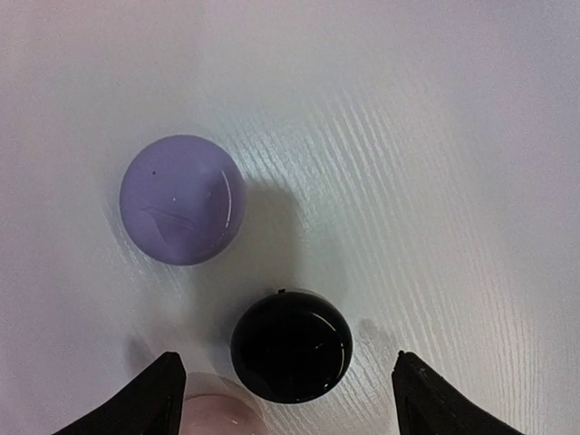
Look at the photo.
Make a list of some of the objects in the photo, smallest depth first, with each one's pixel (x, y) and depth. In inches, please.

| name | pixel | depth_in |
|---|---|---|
| purple round glass bead | [183, 198] | 4.2 |
| black round glass bead | [289, 347] | 4.3 |

